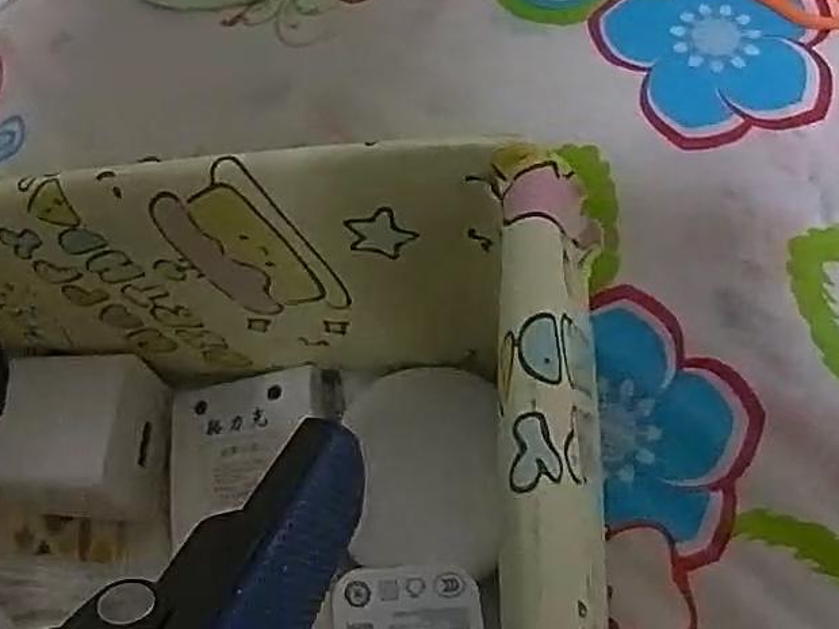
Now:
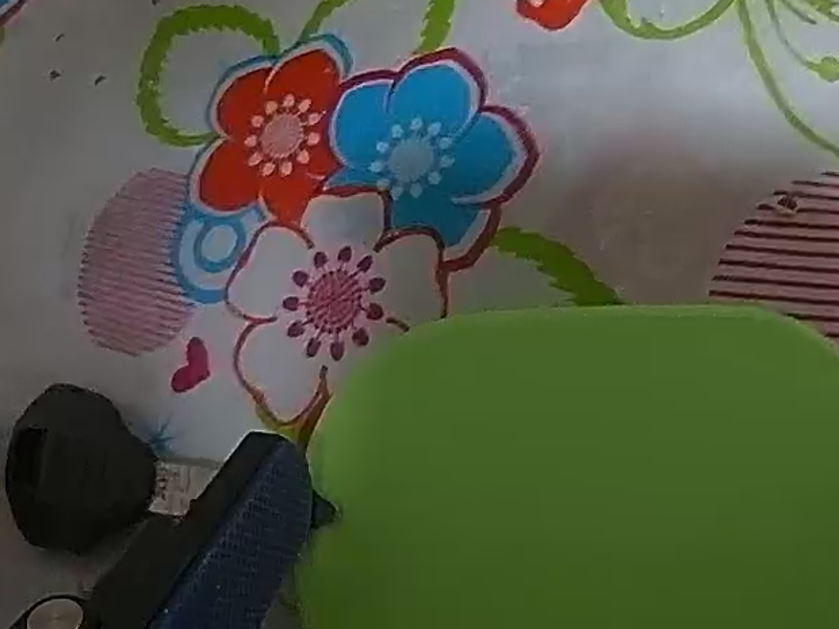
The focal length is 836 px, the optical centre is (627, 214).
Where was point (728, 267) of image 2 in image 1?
out of view
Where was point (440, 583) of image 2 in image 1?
out of view
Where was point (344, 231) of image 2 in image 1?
out of view
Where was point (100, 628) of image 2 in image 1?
on the gripper
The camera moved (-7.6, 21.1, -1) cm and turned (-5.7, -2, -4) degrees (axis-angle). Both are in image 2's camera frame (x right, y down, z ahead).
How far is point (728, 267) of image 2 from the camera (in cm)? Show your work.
Match in image 1: out of view, so can't triangulate
Depth by eye ~ 13.9 cm
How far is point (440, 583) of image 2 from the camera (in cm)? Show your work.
Match in image 1: out of view, so can't triangulate
Depth by eye ~ 11.1 cm
